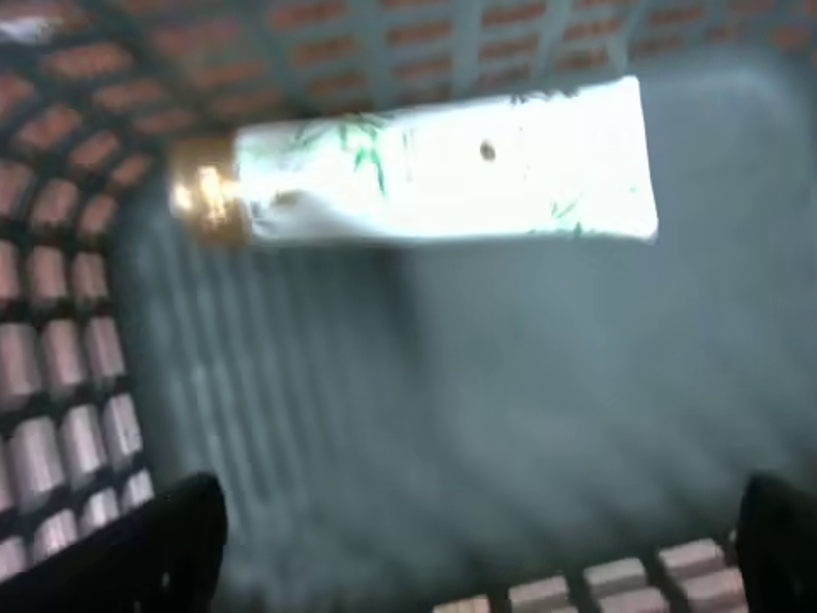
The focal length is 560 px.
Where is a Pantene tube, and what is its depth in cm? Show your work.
Location: (513, 164)
Endpoints: (180, 218), (646, 157)
Span in pixels = sqrt((646 - 180)^2 + (218 - 157)^2) = 470 px
Actual span: about 21.1 cm
Depth = focal length * actual span / span in pixels = 560 * 21.1 / 470 = 25.1 cm
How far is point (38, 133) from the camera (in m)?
0.19
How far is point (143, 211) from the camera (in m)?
0.26
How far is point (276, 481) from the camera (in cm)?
26.8
